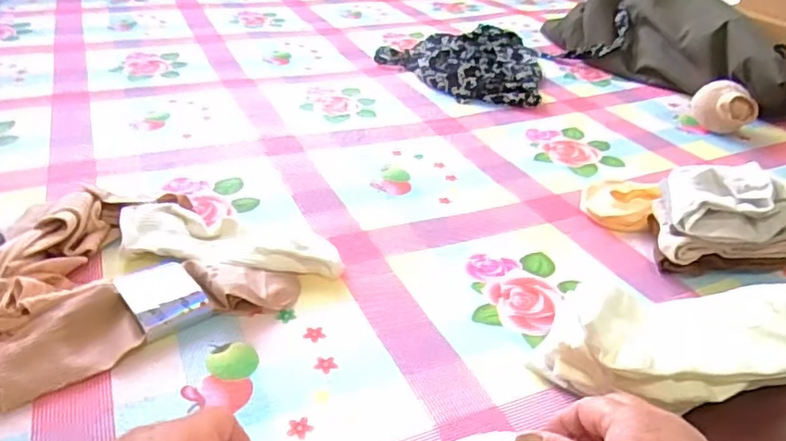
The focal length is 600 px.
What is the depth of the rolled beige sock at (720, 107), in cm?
86.4
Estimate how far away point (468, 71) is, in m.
1.049
